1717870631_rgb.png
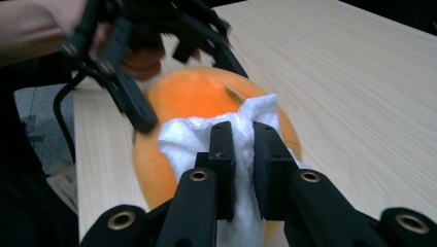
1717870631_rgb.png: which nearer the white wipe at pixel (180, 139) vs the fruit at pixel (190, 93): The white wipe.
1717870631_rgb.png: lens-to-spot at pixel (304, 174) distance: 6.7 cm.
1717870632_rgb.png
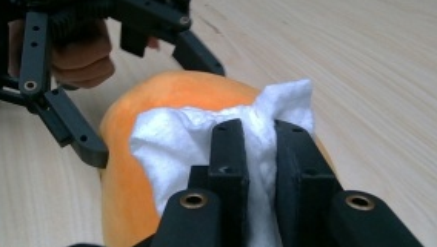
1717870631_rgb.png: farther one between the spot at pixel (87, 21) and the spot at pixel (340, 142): The spot at pixel (340, 142).
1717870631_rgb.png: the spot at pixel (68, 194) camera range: 30.2 cm.
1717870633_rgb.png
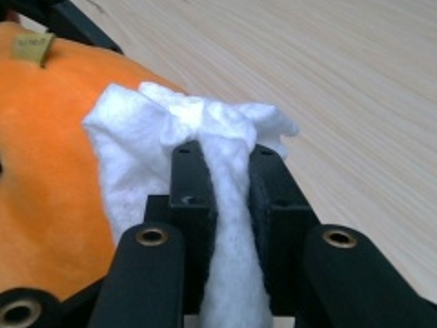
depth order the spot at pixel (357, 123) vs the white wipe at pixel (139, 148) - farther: The spot at pixel (357, 123).
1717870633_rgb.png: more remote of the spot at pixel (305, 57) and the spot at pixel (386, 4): The spot at pixel (386, 4).
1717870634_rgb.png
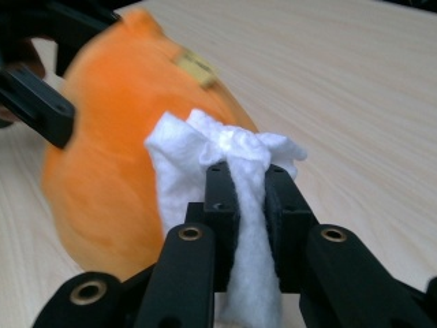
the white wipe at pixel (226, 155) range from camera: 10.3 cm.
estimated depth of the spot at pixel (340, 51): 35.3 cm.
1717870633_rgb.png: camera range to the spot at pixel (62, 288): 10.7 cm.
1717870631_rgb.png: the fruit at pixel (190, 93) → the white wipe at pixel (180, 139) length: 3.9 cm.
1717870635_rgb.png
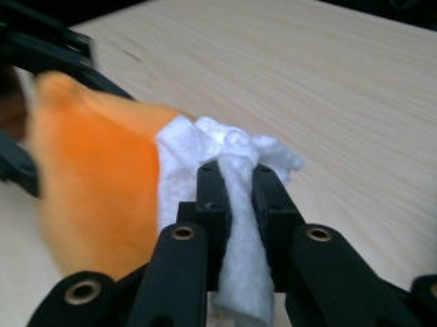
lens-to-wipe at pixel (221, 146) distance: 11.5 cm.
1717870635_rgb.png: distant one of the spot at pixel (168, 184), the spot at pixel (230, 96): The spot at pixel (230, 96).
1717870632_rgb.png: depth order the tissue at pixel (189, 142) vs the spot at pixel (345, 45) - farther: The spot at pixel (345, 45).
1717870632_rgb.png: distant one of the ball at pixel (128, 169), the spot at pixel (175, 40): The spot at pixel (175, 40).
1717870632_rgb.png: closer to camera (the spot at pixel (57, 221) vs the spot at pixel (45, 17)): The spot at pixel (45, 17).
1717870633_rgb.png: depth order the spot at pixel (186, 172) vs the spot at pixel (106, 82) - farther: The spot at pixel (106, 82).
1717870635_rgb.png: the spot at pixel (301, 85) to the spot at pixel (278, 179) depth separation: 25.6 cm.
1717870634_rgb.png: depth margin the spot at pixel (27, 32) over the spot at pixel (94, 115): 5.3 cm.
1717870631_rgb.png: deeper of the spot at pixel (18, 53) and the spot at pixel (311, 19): The spot at pixel (311, 19).
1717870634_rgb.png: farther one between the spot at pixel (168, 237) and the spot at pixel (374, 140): The spot at pixel (374, 140).
